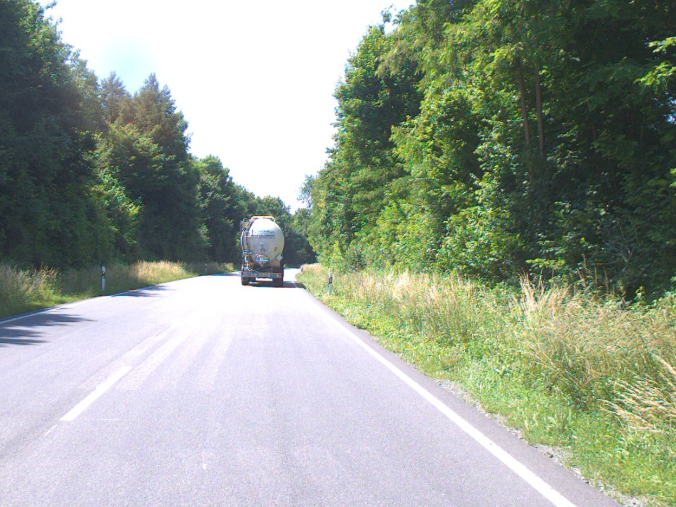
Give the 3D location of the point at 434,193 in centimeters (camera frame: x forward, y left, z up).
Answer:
(3183, -346, 207)

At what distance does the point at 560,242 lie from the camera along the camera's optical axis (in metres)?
18.0

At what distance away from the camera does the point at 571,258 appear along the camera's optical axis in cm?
1863

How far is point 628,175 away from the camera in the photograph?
17.2 meters

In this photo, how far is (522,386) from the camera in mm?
10247

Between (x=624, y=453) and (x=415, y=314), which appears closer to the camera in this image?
(x=624, y=453)

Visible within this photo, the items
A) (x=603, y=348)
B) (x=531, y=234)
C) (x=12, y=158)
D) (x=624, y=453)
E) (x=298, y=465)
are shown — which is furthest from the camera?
(x=12, y=158)

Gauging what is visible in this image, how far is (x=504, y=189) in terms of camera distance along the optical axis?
2342cm

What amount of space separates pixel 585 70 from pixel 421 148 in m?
15.2

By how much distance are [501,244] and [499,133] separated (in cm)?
397

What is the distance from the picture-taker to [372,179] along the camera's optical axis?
51495 mm

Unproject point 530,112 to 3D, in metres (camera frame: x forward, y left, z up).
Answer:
(22.59, -4.88, 3.40)

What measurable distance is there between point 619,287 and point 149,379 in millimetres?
9092

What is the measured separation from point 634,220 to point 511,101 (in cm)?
1143

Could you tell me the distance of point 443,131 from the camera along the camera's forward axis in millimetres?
28575

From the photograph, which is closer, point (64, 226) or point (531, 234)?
point (531, 234)

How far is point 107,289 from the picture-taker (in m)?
36.2

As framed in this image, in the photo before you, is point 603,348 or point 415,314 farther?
point 415,314

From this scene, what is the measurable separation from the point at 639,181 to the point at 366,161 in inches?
1348

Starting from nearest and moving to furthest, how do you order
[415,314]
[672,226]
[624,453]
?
[624,453], [672,226], [415,314]

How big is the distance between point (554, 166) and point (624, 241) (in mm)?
3781

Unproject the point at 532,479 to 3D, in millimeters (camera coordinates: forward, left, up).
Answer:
(6331, -1382, -1535)

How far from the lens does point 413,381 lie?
1139cm
